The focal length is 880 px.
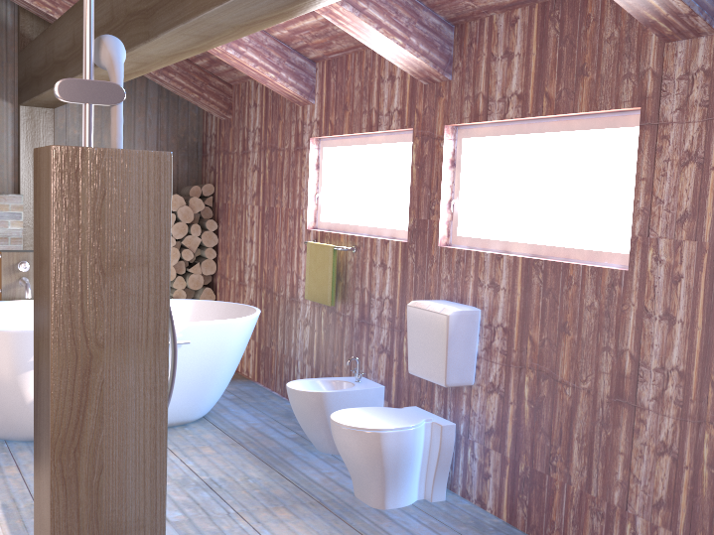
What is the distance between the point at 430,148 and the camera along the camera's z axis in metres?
4.38

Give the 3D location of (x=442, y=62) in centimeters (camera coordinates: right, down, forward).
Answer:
(40, -97, 419)

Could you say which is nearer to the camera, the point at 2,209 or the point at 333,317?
the point at 333,317

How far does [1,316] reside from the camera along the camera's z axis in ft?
17.7

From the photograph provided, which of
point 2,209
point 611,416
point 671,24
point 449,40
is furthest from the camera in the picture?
point 2,209

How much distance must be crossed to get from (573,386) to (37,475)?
215 centimetres

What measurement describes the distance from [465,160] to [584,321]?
1174 millimetres

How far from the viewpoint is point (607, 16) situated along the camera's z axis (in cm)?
332

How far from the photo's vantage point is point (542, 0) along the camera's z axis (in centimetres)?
363

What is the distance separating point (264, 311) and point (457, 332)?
263 centimetres

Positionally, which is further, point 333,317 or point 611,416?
point 333,317

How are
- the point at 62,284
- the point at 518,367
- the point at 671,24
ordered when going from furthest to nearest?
the point at 518,367 → the point at 671,24 → the point at 62,284

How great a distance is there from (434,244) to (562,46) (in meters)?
1.20

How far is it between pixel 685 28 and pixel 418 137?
1742 millimetres

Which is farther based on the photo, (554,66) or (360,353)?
(360,353)

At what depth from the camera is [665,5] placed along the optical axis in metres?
2.84

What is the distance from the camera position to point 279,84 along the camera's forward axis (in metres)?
5.49

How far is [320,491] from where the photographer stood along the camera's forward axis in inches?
162

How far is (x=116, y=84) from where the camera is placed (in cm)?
212

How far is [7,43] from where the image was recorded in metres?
6.77

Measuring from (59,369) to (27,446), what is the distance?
3079mm

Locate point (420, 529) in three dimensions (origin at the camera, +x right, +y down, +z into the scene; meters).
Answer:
(0.27, 1.11, 3.71)

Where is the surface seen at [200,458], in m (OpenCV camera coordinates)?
(-0.82, 1.00, 4.55)
